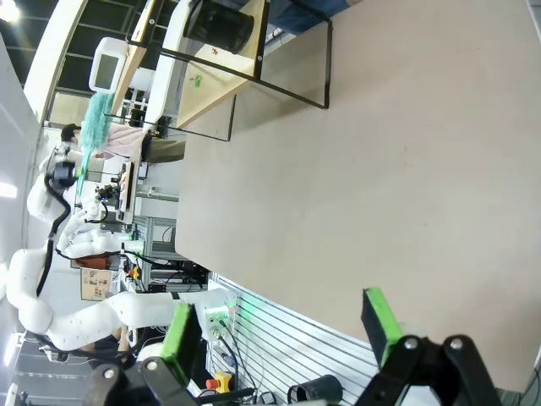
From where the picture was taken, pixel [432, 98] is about 35.6 cm away.
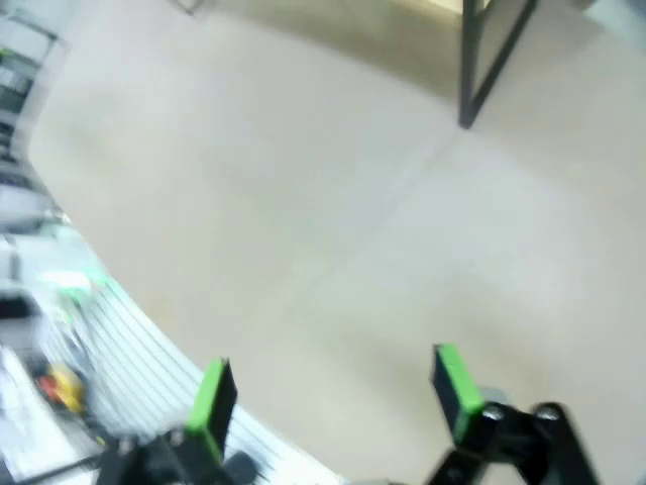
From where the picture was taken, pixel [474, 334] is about 30.3 cm away.
